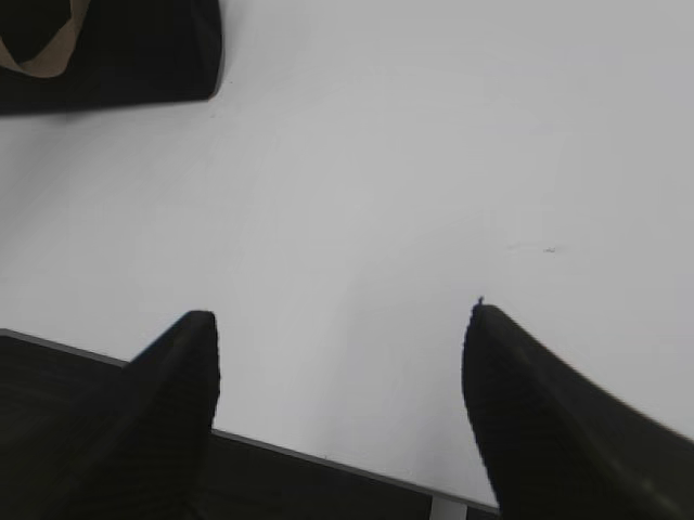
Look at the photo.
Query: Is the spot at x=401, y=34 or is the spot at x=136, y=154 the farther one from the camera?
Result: Looks like the spot at x=401, y=34.
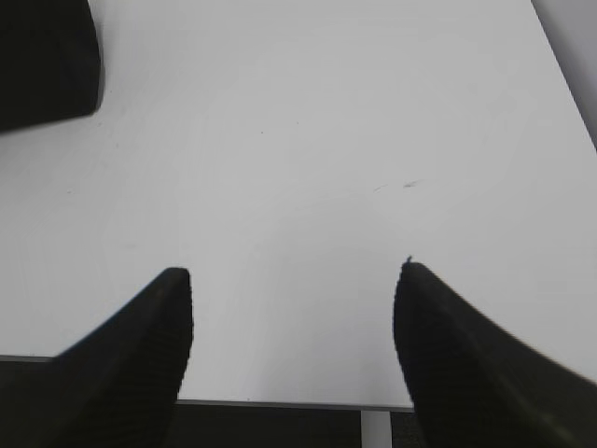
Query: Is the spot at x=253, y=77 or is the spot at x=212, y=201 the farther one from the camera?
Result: Looks like the spot at x=253, y=77.
